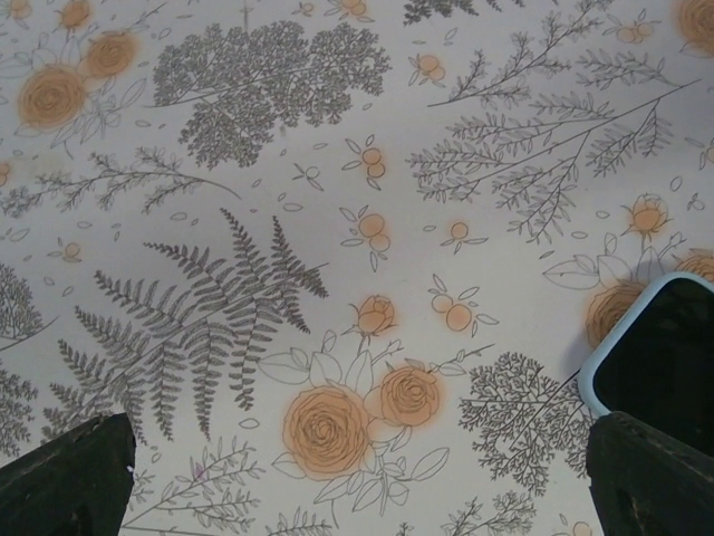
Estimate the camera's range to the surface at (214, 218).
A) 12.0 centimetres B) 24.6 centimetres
B) 24.6 centimetres
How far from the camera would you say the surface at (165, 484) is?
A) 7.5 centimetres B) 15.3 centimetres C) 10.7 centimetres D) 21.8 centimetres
D) 21.8 centimetres
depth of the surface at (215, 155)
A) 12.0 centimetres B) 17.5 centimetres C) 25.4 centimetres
C) 25.4 centimetres
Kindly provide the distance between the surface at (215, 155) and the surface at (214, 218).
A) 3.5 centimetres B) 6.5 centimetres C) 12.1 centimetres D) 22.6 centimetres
A) 3.5 centimetres
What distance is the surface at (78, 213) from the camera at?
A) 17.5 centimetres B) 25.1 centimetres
B) 25.1 centimetres
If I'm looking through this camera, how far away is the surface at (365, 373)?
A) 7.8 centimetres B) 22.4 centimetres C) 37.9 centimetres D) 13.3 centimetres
B) 22.4 centimetres
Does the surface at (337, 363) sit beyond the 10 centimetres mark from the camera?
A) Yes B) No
A) Yes
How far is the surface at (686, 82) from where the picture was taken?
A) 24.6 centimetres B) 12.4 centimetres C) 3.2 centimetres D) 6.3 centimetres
A) 24.6 centimetres
